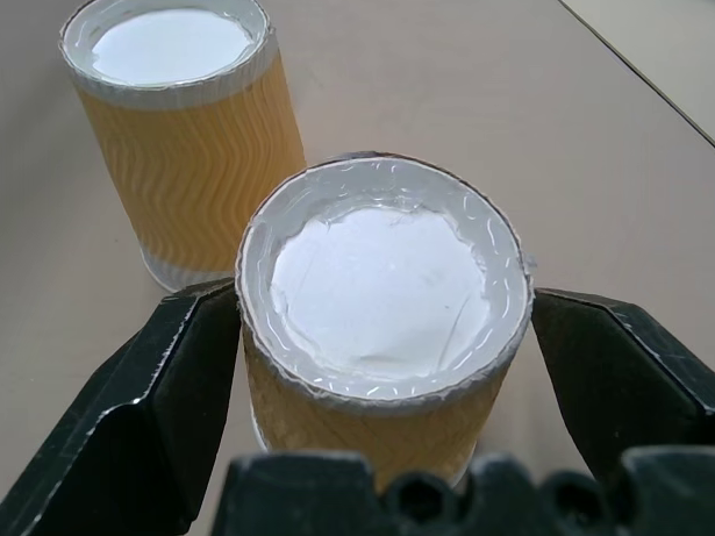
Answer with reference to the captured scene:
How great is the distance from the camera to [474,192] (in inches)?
3.68

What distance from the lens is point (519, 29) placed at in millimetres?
276

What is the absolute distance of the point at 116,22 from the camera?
0.127 meters

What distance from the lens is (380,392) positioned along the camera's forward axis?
71 mm

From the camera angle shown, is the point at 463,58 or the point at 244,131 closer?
the point at 244,131

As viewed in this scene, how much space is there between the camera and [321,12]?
281mm

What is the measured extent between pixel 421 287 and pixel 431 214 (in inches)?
0.70

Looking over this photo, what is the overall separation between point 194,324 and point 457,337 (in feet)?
0.144

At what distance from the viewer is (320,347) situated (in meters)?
0.077

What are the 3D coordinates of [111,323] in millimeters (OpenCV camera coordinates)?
(-84, 19, 156)

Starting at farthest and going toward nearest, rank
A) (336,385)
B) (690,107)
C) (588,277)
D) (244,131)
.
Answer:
(690,107), (588,277), (244,131), (336,385)

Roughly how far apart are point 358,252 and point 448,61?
0.206 m

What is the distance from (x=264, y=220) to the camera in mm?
88

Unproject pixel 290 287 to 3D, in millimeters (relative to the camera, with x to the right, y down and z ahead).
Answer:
(-12, 4, 84)

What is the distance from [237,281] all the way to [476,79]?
0.696 ft

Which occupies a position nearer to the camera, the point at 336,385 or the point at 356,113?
the point at 336,385

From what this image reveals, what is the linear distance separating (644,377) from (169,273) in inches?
5.50

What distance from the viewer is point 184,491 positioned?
66 mm

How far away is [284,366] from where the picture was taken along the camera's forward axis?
0.072 metres

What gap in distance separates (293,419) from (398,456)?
0.020 metres

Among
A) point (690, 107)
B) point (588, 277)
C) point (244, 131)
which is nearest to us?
point (244, 131)

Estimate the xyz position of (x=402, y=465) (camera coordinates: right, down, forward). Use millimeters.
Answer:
(9, 37, 86)
